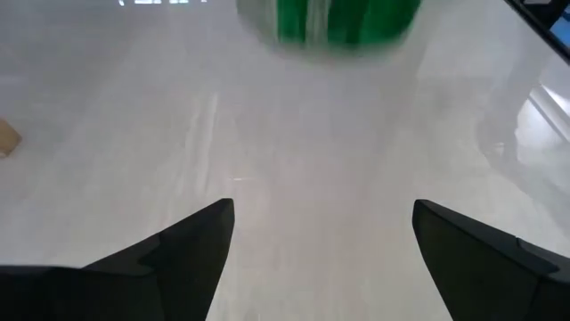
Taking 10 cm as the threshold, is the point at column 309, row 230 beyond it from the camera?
yes
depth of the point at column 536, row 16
33.2 cm
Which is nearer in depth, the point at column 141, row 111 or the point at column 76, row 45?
the point at column 141, row 111
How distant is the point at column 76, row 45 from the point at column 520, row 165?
41.6 cm
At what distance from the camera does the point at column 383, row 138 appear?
22.2 cm
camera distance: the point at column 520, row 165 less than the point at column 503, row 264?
no
